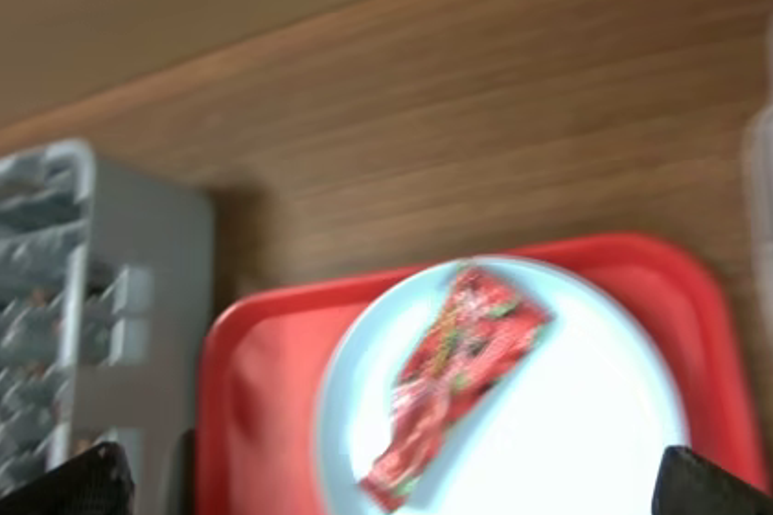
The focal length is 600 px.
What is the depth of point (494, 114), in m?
0.362
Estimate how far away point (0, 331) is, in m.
0.449
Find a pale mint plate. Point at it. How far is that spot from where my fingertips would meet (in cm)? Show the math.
Where the fingertips would meet: pixel (390, 473), depth: about 9.5 cm
Pale mint plate: pixel (527, 512), depth: about 29.6 cm
Forward = object depth - fingertip depth = 29.6 - 9.5 = 20.1 cm
Right of the fingertips: about 6.8 cm
Down from the fingertips: about 9.4 cm
Distance = sqrt(forward^2 + right^2 + down^2) = sqrt(20.1^2 + 6.8^2 + 9.4^2) = 23.2 cm
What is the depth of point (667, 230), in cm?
30.8
